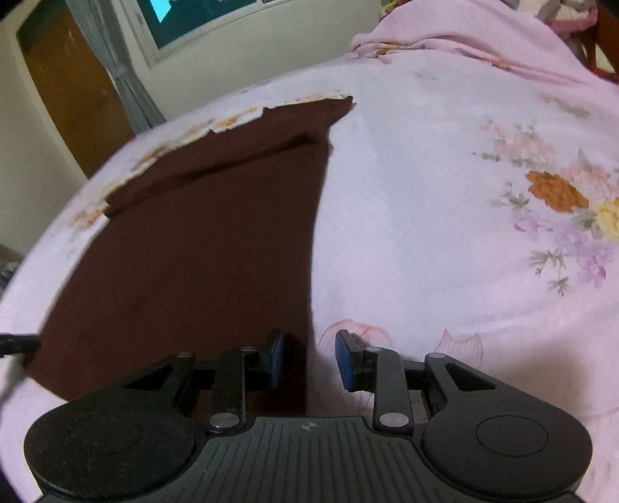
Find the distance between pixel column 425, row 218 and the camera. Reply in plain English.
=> Estimated at 194 mm.
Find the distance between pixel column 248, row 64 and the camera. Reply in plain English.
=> Estimated at 1530 mm.
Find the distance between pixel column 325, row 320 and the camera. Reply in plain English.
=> Estimated at 160 mm.
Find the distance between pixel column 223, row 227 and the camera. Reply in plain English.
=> Estimated at 252 mm.
